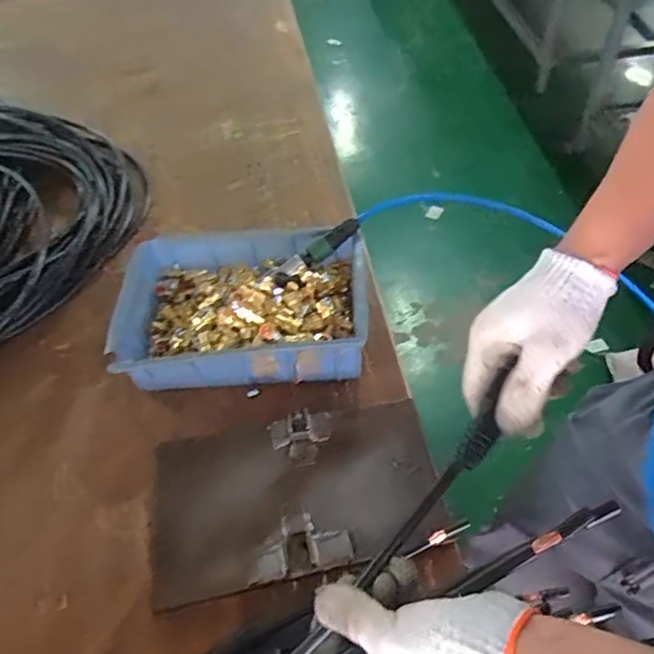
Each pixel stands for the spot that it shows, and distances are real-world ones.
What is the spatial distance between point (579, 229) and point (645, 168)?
0.059 m

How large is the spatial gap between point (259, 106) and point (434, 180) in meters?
1.340

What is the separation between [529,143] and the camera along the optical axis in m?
2.319

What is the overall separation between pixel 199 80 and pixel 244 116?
0.248m

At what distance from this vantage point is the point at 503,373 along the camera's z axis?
42.0 centimetres

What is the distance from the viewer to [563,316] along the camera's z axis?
0.389 meters

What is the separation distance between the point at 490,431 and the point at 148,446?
0.418 m

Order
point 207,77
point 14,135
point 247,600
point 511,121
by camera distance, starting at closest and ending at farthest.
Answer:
point 247,600
point 14,135
point 207,77
point 511,121

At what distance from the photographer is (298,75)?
1225 millimetres

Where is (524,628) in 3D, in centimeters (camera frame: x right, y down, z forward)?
(11.3, 17.3, 30.7)

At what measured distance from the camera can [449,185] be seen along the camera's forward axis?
2.316 metres

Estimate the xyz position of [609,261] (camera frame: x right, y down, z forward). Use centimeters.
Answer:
(20.4, -4.7, 39.9)

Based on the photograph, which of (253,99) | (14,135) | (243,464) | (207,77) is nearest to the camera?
(243,464)

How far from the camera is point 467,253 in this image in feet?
6.229

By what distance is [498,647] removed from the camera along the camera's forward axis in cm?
29.5

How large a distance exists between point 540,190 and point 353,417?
1895 mm

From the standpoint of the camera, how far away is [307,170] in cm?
100.8

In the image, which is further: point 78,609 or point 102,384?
point 102,384

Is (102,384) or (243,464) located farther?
(102,384)

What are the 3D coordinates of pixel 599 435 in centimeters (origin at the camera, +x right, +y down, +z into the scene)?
(27.6, 11.0, 54.9)

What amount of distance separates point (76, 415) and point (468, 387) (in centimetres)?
49.6

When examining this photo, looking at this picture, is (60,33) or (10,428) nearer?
(10,428)

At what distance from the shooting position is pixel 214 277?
77.7 cm
